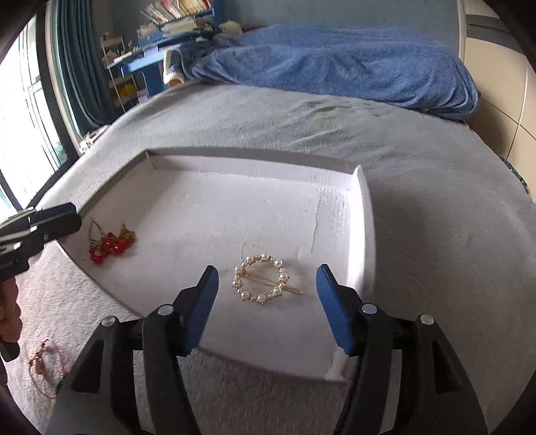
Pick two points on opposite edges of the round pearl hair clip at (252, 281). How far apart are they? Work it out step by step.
Real size ≈ 4.0 cm
Edges: (232, 287), (285, 272)
Size in pixels = √((285 − 232)² + (287 − 272)²) = 55 px
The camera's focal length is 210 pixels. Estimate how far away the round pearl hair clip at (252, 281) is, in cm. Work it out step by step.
Distance = focal length × real size / size in pixels = 210 × 4.0 / 55 = 15.3 cm
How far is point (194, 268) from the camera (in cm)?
16.1
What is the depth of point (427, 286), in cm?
13.0
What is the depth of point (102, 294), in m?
0.14
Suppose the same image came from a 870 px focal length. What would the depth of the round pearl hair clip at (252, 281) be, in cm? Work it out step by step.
Distance = focal length × real size / size in pixels = 870 × 4.0 / 55 = 63.3 cm
